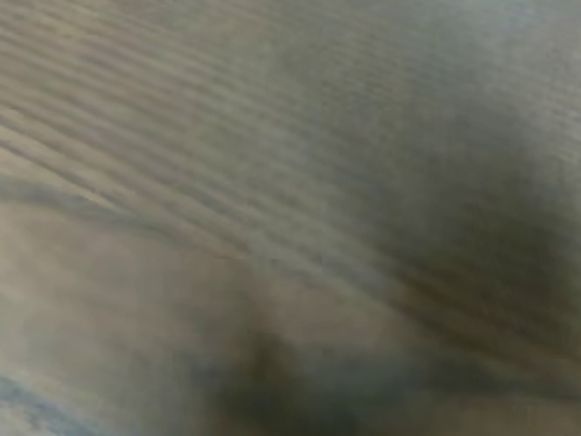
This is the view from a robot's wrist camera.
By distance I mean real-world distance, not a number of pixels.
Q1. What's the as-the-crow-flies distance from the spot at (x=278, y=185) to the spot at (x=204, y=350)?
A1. About 6.2 cm.

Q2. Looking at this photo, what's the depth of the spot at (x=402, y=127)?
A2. About 27.4 cm.

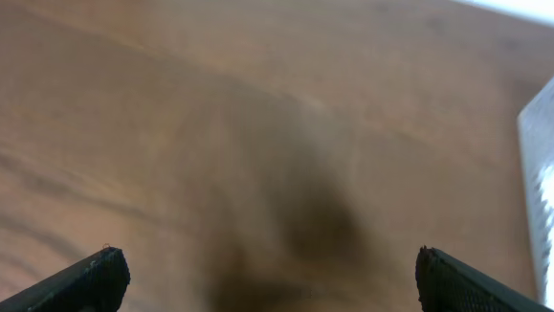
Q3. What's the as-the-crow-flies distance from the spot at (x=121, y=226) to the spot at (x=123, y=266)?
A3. About 18.3 cm.

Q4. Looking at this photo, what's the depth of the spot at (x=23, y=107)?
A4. About 31.2 cm.

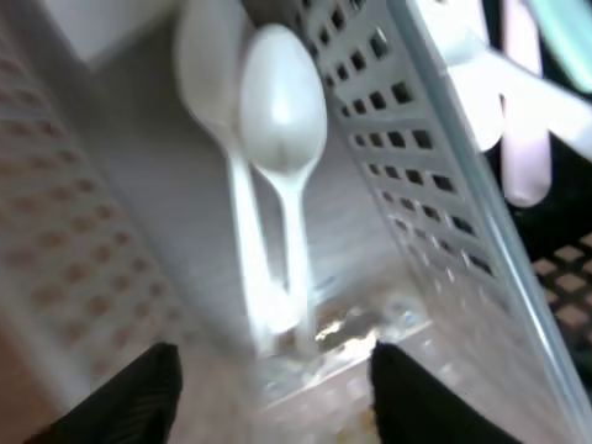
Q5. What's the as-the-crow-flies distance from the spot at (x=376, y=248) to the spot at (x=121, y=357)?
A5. About 12.2 cm.

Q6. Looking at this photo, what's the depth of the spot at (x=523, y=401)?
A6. About 14.5 cm.

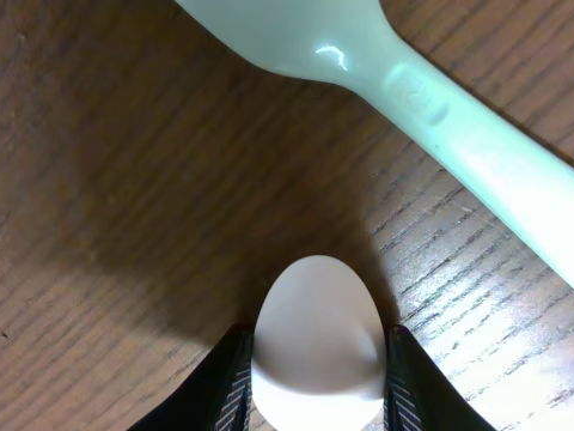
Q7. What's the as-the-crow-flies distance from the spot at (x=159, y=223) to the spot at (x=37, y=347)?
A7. About 5.0 cm.

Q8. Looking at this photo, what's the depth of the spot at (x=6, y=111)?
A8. About 8.4 cm.

